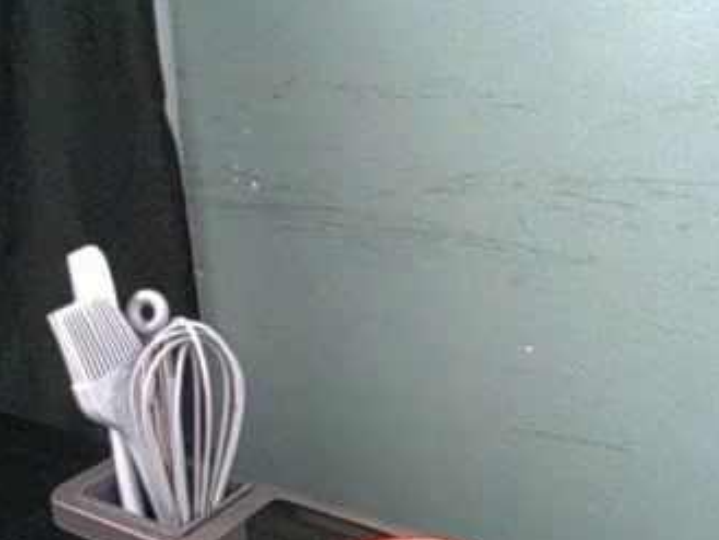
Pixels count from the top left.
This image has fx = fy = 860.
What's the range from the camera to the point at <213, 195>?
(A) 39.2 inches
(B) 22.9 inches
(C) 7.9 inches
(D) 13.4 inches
A
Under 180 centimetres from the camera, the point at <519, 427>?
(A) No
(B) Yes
B
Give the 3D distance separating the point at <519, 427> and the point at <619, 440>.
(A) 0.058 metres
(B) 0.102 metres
B
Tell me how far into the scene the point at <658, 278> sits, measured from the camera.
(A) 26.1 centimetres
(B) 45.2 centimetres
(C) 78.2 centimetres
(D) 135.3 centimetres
C
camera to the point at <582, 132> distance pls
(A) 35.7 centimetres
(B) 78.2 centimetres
B
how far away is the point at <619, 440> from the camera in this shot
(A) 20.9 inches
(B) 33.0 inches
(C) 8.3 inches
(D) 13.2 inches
B
